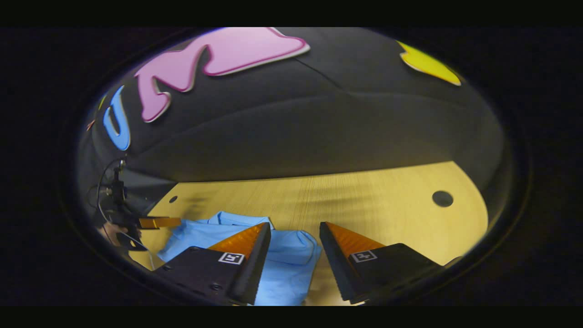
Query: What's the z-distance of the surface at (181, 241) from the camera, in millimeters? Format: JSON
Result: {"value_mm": 266}
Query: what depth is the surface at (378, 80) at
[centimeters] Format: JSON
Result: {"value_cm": 16.2}
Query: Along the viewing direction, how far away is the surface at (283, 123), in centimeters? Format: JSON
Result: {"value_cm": 25.4}
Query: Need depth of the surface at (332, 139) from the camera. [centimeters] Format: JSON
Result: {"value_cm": 27.4}
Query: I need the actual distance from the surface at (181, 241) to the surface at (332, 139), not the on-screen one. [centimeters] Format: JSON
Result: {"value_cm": 48.9}
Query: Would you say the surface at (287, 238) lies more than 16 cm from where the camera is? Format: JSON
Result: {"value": true}
